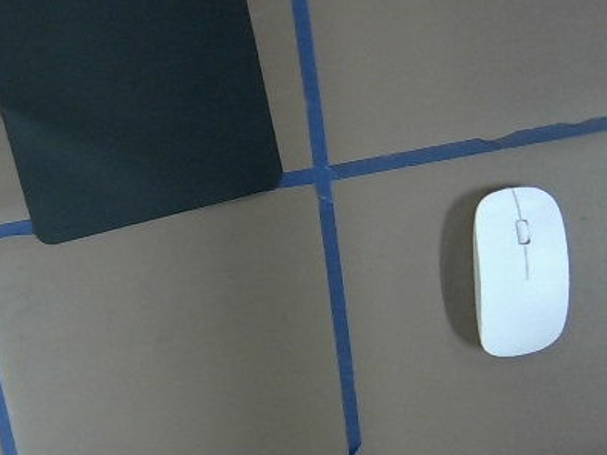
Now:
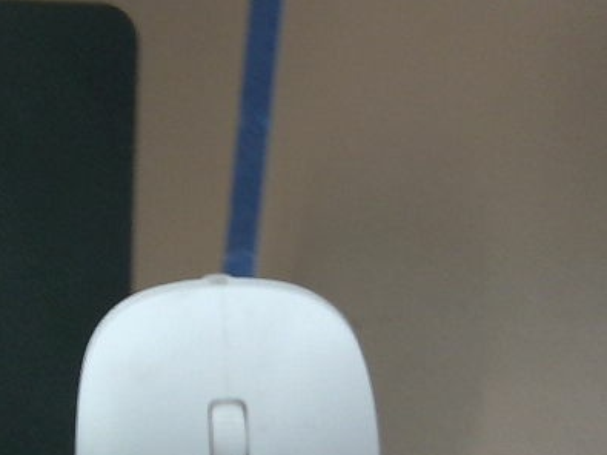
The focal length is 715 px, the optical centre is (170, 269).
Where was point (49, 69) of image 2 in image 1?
out of view
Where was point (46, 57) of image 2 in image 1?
out of view
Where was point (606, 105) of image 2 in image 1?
out of view
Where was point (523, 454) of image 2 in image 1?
out of view
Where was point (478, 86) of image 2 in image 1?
out of view
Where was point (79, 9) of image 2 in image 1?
out of view
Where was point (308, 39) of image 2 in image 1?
out of view
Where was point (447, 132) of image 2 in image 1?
out of view
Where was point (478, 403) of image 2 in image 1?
out of view
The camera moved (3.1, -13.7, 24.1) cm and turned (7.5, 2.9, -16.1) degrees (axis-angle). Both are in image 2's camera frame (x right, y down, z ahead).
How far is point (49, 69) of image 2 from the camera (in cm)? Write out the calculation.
In image 1: out of view, so can't triangulate
Estimated depth ≈ 20.4 cm
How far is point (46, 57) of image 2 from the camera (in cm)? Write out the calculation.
In image 1: out of view, so can't triangulate
Estimated depth ≈ 20.4 cm
